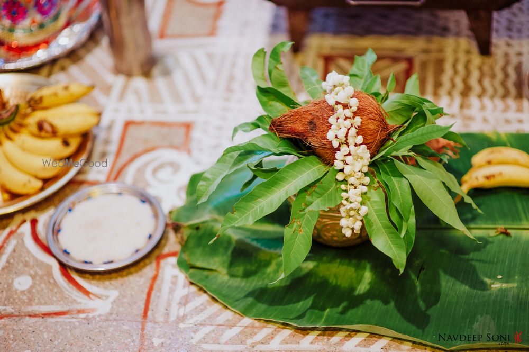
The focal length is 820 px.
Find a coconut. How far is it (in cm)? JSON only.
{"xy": [319, 125], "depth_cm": 93.2}
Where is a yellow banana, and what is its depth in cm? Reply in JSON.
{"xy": [45, 143], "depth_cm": 114.3}
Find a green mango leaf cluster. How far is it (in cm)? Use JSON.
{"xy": [318, 179], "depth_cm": 94.0}
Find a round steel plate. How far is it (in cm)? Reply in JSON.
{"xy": [94, 193], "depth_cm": 113.7}
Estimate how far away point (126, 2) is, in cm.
129.6
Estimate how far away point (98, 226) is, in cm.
109.7
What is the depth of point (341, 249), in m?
1.03
